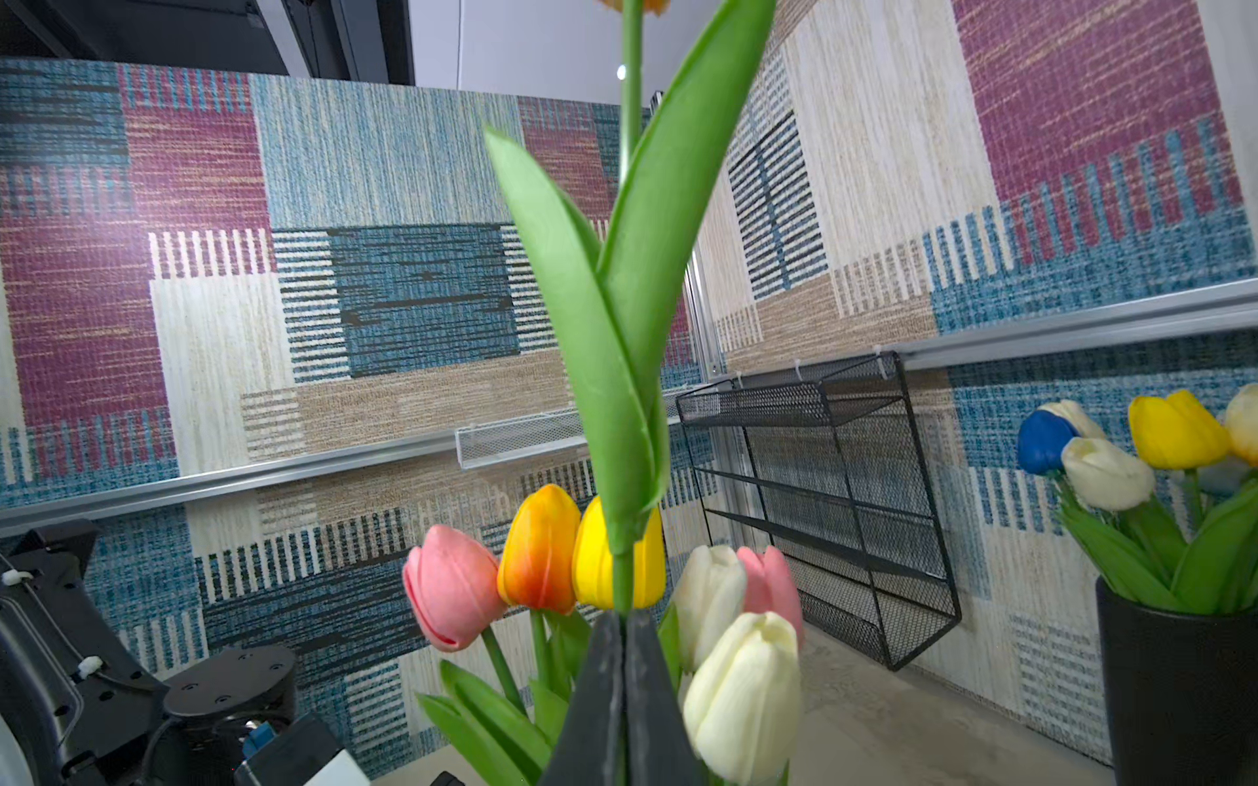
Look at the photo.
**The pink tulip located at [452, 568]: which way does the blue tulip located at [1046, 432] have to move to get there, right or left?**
Left.

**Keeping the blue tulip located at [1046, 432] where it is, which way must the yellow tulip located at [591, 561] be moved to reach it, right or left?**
Right.

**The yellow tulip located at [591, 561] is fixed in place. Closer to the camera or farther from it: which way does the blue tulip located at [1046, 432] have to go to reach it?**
Closer.

